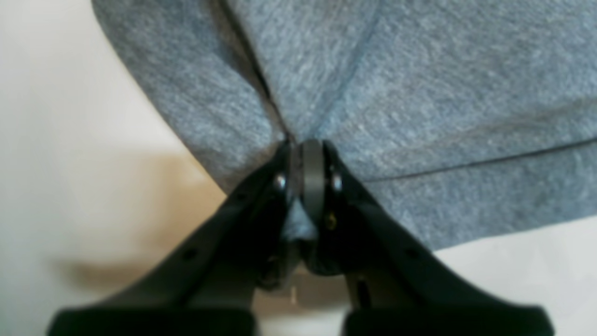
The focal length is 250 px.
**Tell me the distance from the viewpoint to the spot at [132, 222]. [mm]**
136 millimetres.

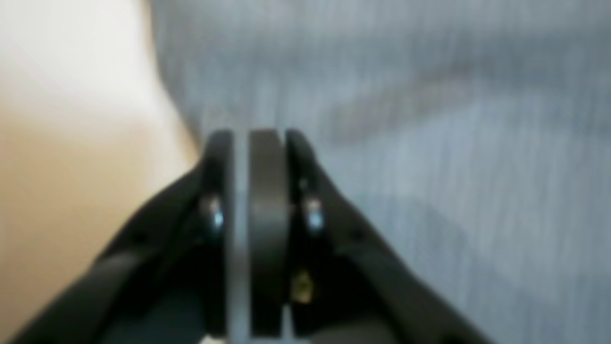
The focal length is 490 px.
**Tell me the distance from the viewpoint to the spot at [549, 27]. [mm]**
172 millimetres.

